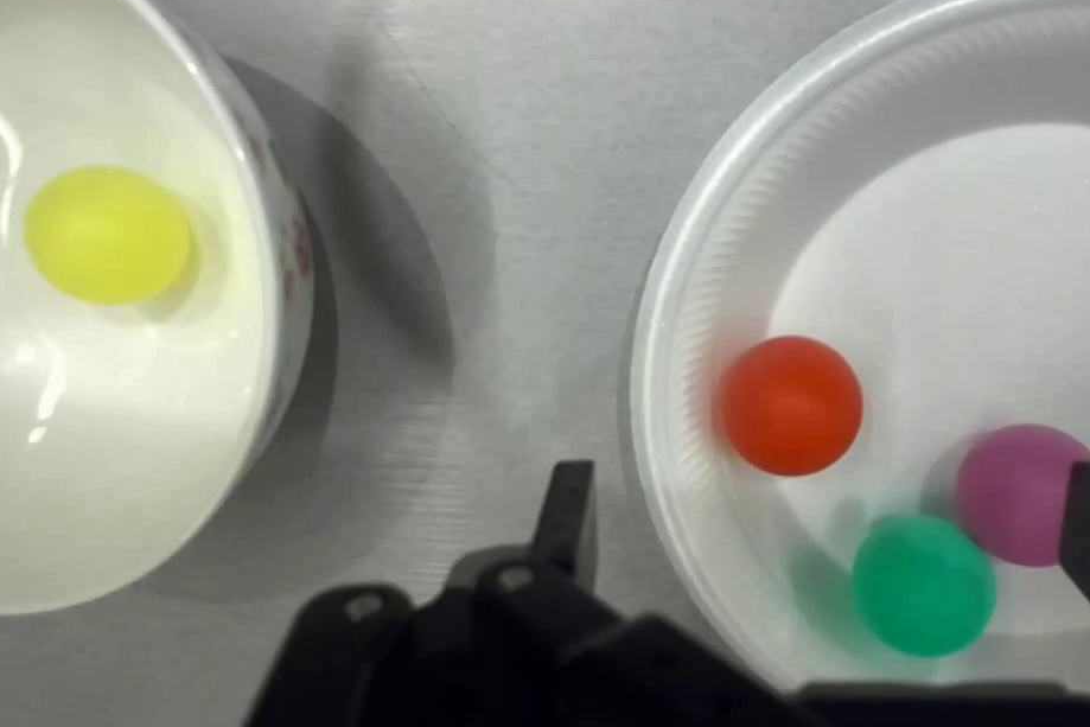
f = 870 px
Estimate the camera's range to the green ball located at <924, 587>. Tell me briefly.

Close to 23.3 cm.

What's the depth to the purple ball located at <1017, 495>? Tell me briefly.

The depth is 22.9 cm.

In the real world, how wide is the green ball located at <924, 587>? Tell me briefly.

Something like 3.8 cm.

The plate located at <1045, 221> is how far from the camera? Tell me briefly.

The depth is 24.9 cm.

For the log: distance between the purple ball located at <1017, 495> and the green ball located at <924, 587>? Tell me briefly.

Around 3.5 cm, point to point.

